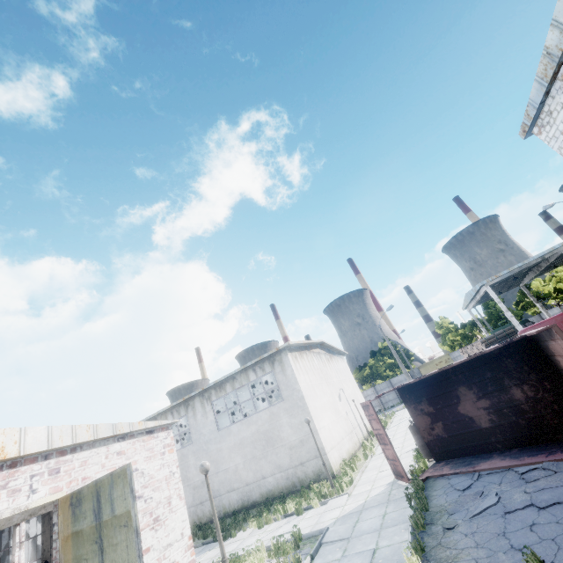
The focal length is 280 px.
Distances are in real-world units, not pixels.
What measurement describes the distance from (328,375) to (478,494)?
56.4ft

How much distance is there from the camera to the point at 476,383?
10.1 meters

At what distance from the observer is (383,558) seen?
673 centimetres

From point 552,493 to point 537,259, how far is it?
28.1 meters

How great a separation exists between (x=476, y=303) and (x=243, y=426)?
35.4 m

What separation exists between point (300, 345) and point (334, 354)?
979cm

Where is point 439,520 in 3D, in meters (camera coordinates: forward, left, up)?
(7.30, -4.09, -6.19)

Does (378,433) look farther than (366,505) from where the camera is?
Yes

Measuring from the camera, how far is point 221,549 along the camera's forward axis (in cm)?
694

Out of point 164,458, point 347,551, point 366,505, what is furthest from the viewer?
point 366,505

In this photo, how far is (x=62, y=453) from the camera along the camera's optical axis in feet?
22.7

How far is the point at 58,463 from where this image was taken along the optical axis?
6754 millimetres

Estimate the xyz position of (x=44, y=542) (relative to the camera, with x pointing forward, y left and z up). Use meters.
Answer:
(10.70, 9.01, -9.92)

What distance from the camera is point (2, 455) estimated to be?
5844 millimetres

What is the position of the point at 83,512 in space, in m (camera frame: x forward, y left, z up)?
(5.89, 4.15, -4.83)

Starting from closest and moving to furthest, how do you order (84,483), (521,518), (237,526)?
1. (521,518)
2. (84,483)
3. (237,526)

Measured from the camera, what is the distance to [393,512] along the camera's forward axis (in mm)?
8852

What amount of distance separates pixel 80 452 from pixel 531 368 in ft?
43.5

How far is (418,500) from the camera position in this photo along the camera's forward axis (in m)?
8.33

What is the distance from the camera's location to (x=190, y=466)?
789 inches

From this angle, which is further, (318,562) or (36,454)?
(318,562)

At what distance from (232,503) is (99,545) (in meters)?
15.6

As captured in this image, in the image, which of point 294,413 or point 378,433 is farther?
point 294,413
